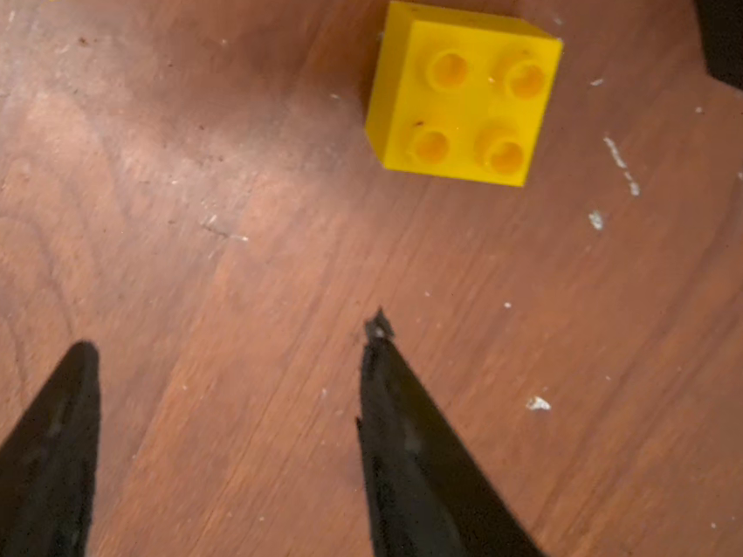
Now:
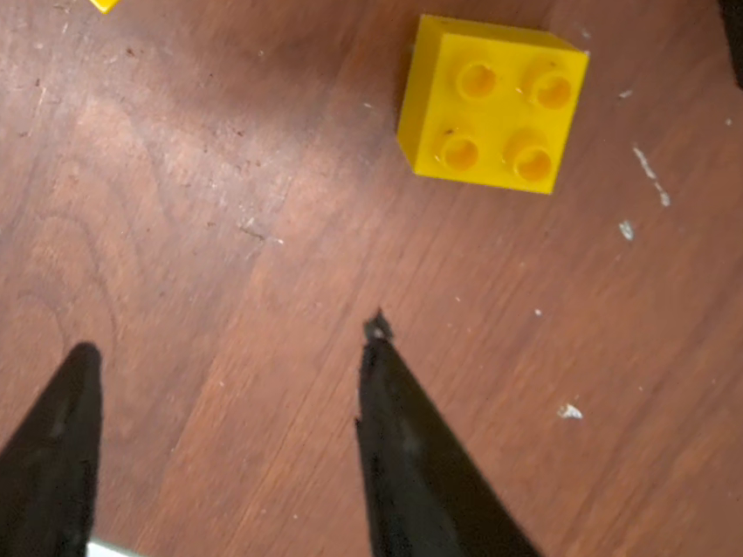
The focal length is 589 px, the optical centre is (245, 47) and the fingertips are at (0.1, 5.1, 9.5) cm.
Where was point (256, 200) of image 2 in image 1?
[219, 196]
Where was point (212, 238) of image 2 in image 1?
[173, 237]
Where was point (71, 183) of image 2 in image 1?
[21, 182]
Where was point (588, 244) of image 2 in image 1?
[557, 236]
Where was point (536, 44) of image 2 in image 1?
[508, 31]
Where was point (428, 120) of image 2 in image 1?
[397, 111]
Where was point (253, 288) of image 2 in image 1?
[216, 288]
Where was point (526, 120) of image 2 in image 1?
[498, 111]
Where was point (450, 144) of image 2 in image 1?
[421, 136]
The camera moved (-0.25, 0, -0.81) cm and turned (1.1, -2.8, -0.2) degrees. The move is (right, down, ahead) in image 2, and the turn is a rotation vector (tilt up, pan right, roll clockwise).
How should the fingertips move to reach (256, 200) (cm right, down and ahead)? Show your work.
Same point in image 1: (219, 196)
Lens distortion: small
Corrected for the turn = (219, 196) rotated by (-1.1, 2.8, 0.2) degrees = (247, 208)
Shift in x = 247 - 256 = -9 px, too small to triangulate
Depth: about 15.7 cm
Right of the camera: about 0.3 cm
Down from the camera: about 3.8 cm
Offset = (right, down, depth) - fingertips = (0.3, 3.8, 15.7) - (0.1, 5.1, 9.5) = (0.2, -1.3, 6.2) cm
Would closing now pinch that exact spot? no
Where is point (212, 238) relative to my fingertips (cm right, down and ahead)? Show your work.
Same point in image 1: (173, 237)
Lens distortion: small
Corrected for the turn = (173, 237) rotated by (-1.1, 2.8, 0.2) degrees = (201, 248)
Shift in x = 201 - 212 = -11 px
Pixels from centre = 201 - 245 = -44 px
Depth = (focal length * move right - pixels from centre * move ahead) / shift = (589 * (-0.25) - (-44) * (-0.81)) / (-11) = (-147.25 - 35.64) / (-11) = -182.89 / (-11) = 16.6 cm
Right of the camera: about -0.9 cm
Down from the camera: about 5.0 cm
Offset = (right, down, depth) - fingertips = (-0.9, 5.0, 16.6) - (0.1, 5.1, 9.5) = (-1.0, -0.1, 7.1) cm
Would closing now pinch that exact spot? no
